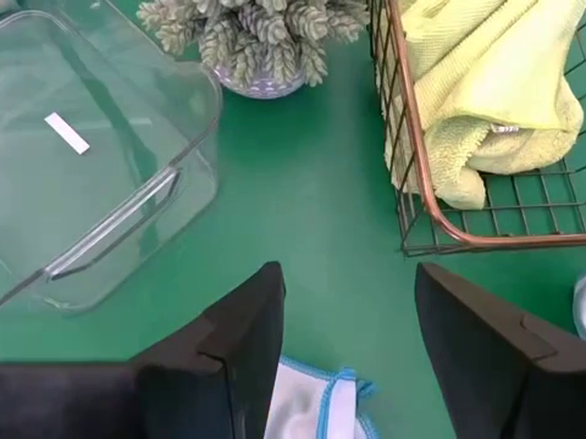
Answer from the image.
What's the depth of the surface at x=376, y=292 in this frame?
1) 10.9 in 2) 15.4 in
1
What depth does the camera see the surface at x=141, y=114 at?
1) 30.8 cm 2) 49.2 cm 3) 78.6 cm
1
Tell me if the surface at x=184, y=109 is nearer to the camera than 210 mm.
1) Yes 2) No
2
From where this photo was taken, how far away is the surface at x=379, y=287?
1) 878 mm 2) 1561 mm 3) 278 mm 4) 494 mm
3
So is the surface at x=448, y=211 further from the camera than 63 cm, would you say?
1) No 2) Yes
1
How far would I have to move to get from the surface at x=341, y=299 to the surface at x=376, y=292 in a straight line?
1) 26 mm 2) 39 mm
1
